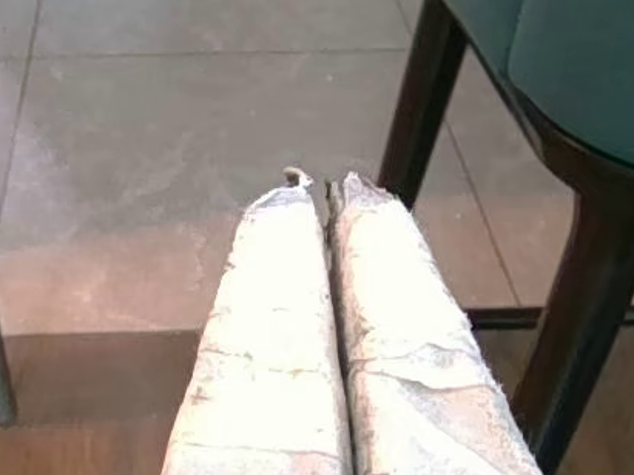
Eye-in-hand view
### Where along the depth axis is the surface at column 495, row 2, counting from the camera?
~0.455 metres.

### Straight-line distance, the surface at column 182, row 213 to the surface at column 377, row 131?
~0.324 metres.

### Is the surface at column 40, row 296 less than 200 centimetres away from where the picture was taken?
Yes.

